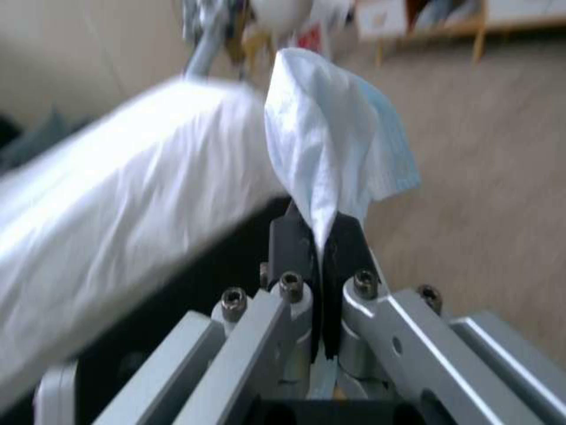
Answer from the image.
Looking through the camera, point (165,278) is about 65.9 centimetres away.
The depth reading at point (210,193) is 59.5 centimetres.
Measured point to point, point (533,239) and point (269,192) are 67.4 centimetres apart.
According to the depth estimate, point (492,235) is 77.9 centimetres from the camera.
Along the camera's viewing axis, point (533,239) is 72.5 centimetres out.
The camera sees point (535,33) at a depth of 139.2 centimetres.
